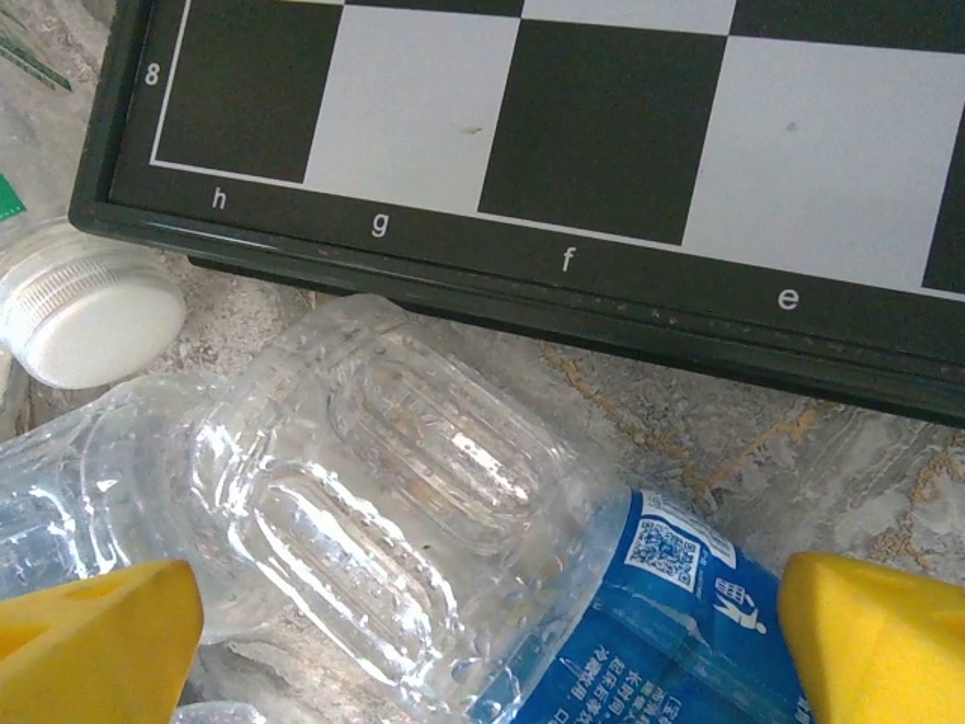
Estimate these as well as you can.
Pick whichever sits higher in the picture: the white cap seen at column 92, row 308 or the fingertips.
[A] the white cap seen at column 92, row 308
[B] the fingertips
A
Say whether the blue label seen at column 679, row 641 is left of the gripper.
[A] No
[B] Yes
A
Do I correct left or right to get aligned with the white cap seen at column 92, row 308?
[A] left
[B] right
A
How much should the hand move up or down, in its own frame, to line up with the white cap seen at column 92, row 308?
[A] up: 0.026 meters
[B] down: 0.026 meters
A
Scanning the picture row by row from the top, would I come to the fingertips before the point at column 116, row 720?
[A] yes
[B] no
A
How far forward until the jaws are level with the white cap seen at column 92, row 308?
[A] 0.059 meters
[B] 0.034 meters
A
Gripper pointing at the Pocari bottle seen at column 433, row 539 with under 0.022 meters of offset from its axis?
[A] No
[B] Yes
B
